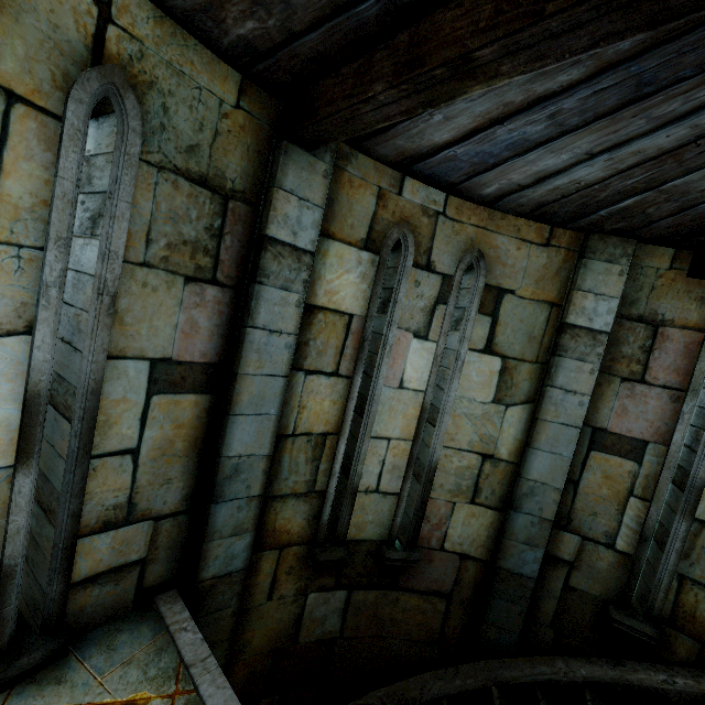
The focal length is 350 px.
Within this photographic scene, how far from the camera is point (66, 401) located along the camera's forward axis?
7.38ft

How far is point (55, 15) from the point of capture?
5.61 ft

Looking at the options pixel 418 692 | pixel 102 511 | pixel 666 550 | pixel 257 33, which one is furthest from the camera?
pixel 418 692

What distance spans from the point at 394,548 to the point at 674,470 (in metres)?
3.37

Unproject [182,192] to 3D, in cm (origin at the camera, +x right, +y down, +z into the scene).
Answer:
(-115, -108, 237)

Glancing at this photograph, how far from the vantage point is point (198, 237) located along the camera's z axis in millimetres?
2523

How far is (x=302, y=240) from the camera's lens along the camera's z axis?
2.95 metres

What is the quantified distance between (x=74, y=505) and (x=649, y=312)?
546 centimetres

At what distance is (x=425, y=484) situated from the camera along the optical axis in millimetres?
4133

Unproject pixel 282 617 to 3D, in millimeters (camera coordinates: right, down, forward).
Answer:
(-760, 2877, 3828)

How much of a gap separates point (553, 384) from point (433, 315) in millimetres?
1588

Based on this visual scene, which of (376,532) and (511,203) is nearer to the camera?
(511,203)

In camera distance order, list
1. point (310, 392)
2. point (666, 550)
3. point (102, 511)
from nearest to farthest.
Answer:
point (102, 511) < point (310, 392) < point (666, 550)

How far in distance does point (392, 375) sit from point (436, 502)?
66.4 inches

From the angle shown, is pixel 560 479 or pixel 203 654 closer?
pixel 203 654

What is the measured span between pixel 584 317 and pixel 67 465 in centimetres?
480

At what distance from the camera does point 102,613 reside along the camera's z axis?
8.64ft

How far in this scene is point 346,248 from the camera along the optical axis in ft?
11.0

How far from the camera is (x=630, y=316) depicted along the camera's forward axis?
3.88 meters

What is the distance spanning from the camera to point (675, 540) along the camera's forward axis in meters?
3.77

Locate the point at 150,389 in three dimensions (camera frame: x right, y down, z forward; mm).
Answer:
(-1444, 264, 2518)

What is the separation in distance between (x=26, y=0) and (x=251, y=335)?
6.70 ft

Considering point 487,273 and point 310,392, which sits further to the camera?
point 487,273
